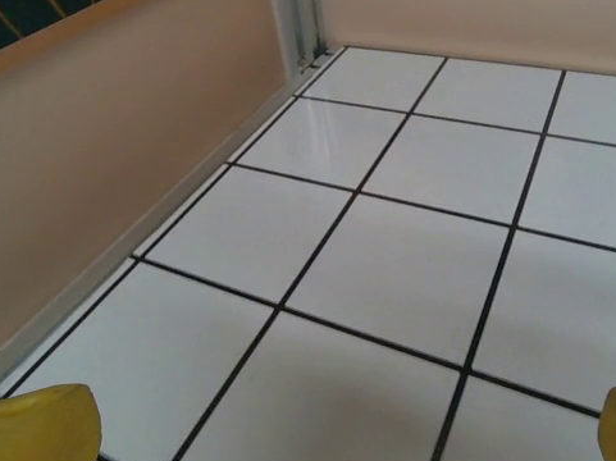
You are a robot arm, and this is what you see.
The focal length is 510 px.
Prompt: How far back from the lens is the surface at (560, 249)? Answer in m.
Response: 0.27 m, roughly.

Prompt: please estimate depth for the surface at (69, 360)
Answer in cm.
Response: It's roughly 27 cm from the lens.

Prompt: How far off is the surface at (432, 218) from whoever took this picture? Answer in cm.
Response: 30 cm.

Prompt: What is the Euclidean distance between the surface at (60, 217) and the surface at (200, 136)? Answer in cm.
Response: roughly 14 cm

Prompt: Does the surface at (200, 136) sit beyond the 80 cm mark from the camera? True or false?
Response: false

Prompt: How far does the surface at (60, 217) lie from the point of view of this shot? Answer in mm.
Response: I'd say 342 mm.

